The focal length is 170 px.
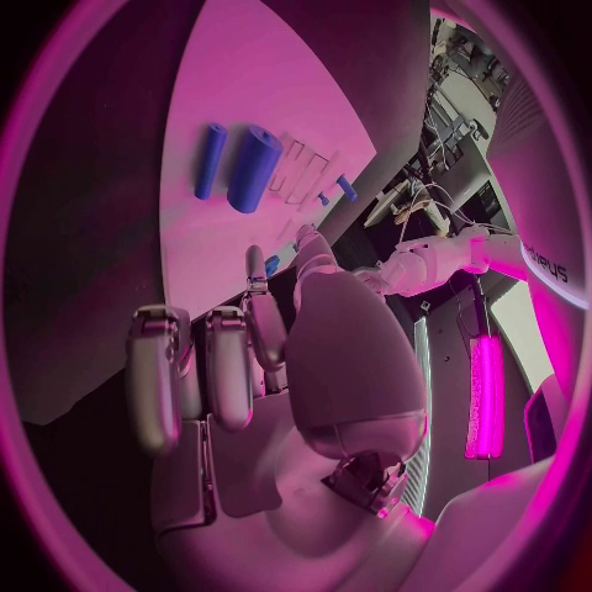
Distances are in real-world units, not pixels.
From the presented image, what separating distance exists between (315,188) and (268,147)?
0.541 ft

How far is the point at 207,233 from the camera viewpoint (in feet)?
0.591

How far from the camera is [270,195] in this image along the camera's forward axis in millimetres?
208

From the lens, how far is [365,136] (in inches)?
8.82

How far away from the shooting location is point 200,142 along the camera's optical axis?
94 mm

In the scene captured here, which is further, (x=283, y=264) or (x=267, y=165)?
(x=283, y=264)

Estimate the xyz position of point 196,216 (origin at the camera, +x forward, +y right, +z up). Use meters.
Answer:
(0.148, -0.097, 0.065)

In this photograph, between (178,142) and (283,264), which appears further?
(283,264)

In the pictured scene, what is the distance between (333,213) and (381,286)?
0.723 ft

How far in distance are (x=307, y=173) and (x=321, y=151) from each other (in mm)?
42

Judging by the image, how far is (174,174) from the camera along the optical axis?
9.7cm

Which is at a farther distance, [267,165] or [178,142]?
[267,165]

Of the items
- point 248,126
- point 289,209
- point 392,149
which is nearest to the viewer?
point 248,126

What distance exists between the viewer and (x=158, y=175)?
0.090m

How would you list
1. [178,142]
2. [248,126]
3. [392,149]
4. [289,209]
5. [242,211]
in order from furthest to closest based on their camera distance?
[392,149]
[289,209]
[242,211]
[248,126]
[178,142]

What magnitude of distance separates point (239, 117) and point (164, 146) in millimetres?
59

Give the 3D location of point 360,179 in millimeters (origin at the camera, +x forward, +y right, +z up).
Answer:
(377, 182, 245)

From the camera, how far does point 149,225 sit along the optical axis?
0.113m

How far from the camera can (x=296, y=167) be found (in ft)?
0.564

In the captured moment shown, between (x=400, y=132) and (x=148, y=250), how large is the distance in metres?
0.523

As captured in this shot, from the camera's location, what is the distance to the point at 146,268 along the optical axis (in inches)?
5.56

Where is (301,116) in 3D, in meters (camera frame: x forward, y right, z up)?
(0.131, 0.010, 0.145)

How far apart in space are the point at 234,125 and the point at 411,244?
42.6 cm
